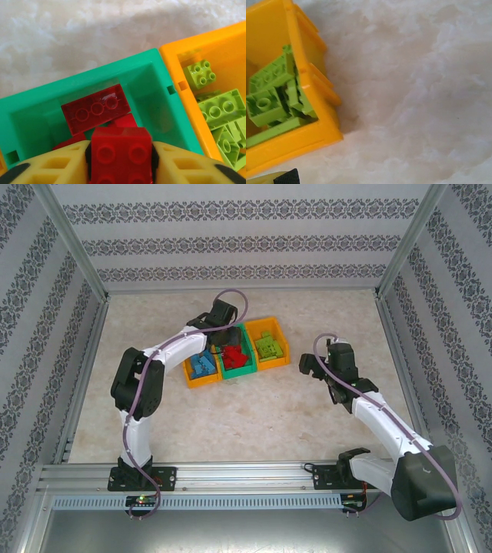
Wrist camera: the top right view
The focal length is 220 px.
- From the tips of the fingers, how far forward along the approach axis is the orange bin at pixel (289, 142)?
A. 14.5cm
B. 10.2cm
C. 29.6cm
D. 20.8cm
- B
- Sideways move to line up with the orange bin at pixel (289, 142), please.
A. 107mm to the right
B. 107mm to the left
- B
